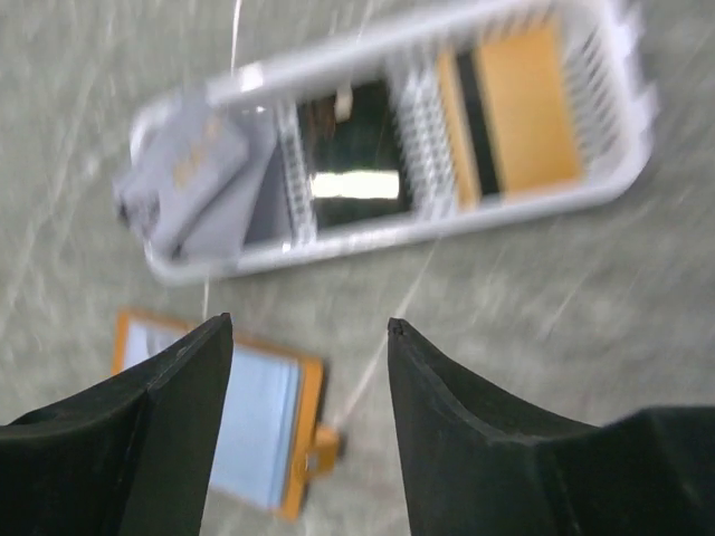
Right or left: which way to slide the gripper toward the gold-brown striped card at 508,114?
Right, no doubt.
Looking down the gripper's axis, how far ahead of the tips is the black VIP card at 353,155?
Roughly 15 cm.
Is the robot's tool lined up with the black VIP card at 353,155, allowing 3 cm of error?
no
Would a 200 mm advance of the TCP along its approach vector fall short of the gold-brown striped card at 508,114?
no
